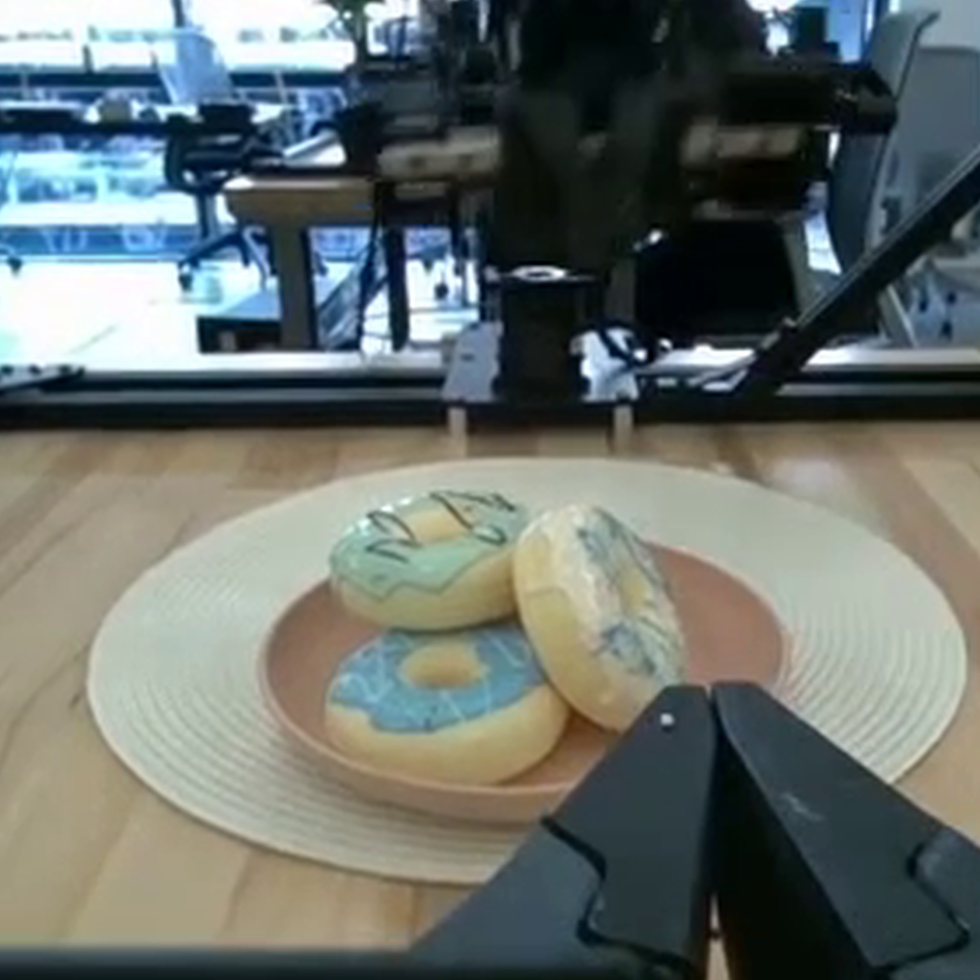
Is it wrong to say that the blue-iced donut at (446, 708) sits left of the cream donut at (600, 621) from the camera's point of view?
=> no
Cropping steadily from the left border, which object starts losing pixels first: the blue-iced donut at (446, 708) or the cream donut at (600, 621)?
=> the blue-iced donut
